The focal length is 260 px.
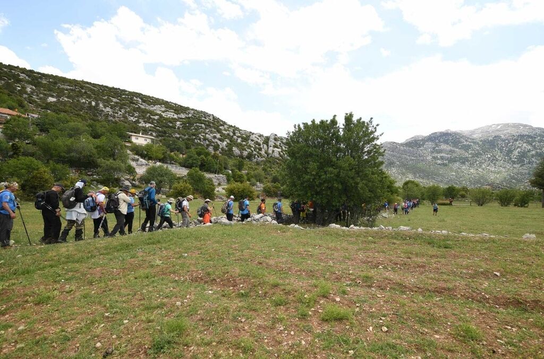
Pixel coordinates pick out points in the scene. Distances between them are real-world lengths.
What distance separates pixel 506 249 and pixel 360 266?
21.7ft

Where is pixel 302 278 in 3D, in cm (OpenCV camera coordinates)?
(82, 271, 701)

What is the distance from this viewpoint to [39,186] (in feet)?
104

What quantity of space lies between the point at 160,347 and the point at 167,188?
178 feet

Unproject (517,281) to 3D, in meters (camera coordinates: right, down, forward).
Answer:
(6.85, 2.87, 7.18)

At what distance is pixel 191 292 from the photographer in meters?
6.18

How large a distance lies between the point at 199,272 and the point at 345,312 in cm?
422

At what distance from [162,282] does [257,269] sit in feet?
8.47

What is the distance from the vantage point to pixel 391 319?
5148mm

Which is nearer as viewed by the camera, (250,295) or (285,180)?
(250,295)

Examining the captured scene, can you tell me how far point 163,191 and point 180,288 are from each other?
1972 inches

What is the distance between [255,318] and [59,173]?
1895 inches

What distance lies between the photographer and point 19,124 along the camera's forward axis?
5375 centimetres

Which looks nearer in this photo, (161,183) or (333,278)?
(333,278)

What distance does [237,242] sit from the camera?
10.7 m

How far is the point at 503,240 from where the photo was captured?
11258mm

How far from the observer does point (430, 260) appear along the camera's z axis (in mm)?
8953

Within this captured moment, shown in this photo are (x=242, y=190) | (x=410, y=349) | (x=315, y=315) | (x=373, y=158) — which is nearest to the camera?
(x=410, y=349)

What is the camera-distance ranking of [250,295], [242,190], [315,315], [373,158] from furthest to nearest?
1. [242,190]
2. [373,158]
3. [250,295]
4. [315,315]

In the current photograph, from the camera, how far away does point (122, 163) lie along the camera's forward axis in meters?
56.4

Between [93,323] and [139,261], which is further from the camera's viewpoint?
[139,261]

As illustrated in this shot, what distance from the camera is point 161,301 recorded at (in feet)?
18.7

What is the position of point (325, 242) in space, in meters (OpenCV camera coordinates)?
(2.37, 2.78, 11.41)
